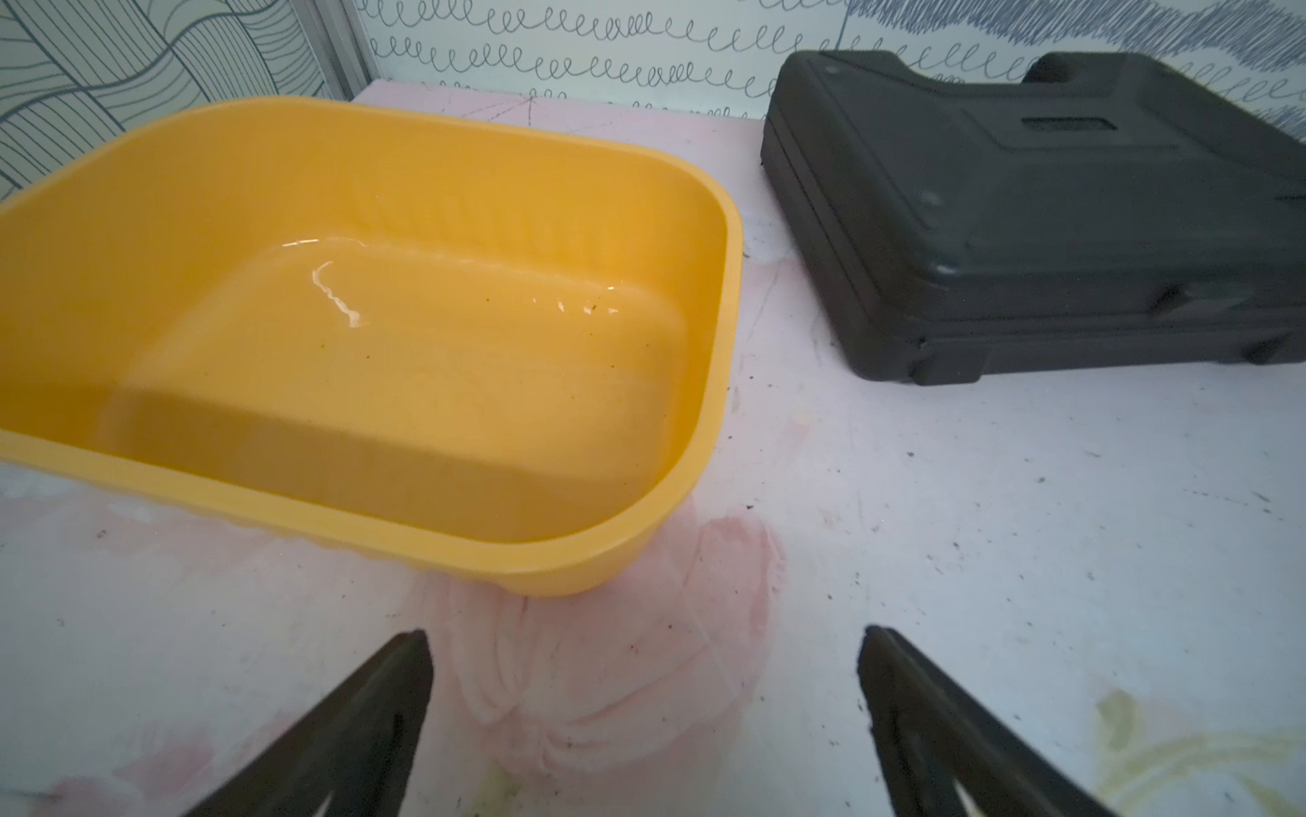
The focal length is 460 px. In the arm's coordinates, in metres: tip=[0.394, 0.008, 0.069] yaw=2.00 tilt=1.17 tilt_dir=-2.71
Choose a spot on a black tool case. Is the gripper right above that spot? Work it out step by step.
Black tool case: at (1068, 219)
Going straight down, the gripper lands at: (643, 704)
Offset right in the picture: about 0.158 m
Offset up in the picture: about 0.136 m
Picture right, in the arm's axes = (cos(yaw), sin(yaw)) = (cos(2.00), sin(2.00)) = (-0.416, 0.909)
Picture up, in the arm's axes = (-sin(yaw), cos(yaw)) = (-0.909, -0.416)
Move = offset right * picture right + offset up * picture up = 0.158 * (-0.416, 0.909) + 0.136 * (-0.909, -0.416) = (-0.189, 0.087) m
Goal = tip + move = (0.394, 0.008) + (-0.189, 0.087) = (0.205, 0.095) m
Length of the move = sqrt((-0.189)^2 + 0.087^2) = 0.208 m
Lined up (within 0.02 m)? 0.208 >= 0.02, so no
